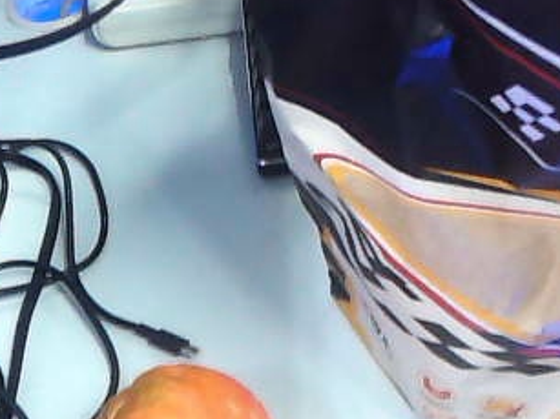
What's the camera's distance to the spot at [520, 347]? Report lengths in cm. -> 27.0
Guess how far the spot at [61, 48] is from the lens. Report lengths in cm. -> 57.3
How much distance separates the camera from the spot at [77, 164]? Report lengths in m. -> 0.493
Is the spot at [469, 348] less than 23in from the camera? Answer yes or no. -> Yes
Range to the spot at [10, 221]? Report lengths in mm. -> 464
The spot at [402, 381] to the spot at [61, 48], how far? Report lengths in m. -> 0.352
